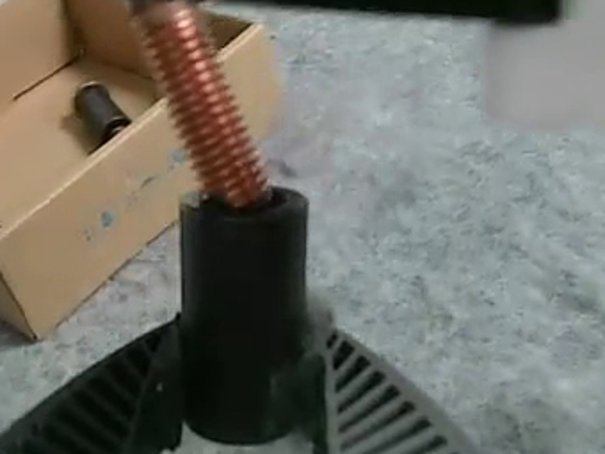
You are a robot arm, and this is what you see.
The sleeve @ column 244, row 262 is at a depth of 4 inches.
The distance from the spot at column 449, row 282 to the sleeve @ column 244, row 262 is 7 inches.
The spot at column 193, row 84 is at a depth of 4 inches.
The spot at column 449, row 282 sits 11 inches from the camera.
